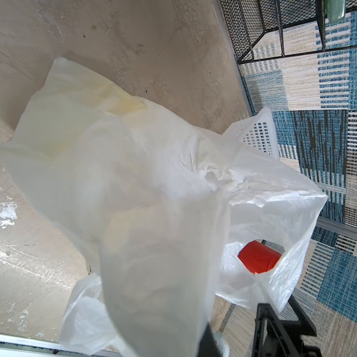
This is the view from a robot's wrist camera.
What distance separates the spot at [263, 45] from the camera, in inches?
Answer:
19.6
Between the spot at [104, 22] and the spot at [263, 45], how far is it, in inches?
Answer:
15.4
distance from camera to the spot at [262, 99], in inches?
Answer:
24.4
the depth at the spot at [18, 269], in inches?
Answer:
12.8
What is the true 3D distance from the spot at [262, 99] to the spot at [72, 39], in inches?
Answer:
21.1
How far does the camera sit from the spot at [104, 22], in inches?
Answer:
12.8
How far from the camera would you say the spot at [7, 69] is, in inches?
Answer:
10.5
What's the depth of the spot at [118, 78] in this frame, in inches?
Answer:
14.1
